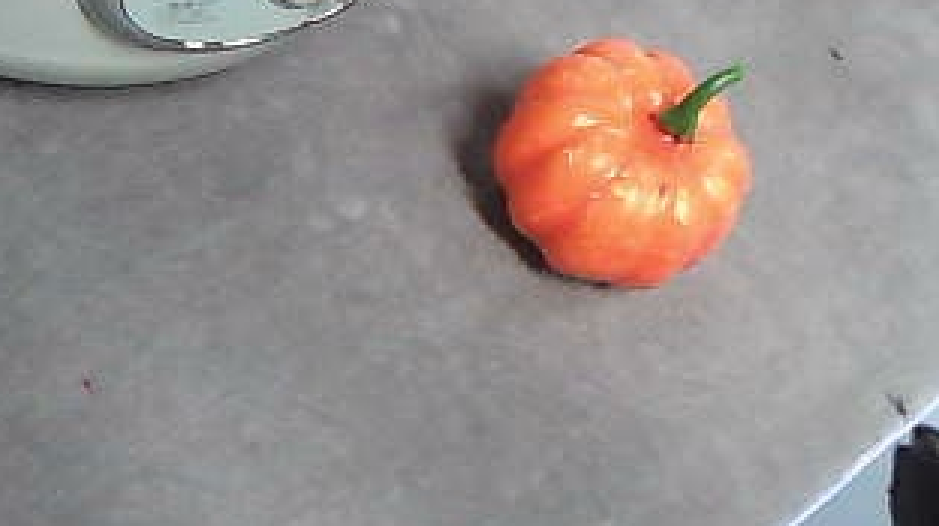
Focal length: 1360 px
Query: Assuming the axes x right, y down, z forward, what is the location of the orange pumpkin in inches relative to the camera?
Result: (2.2, -0.5, 16.9)
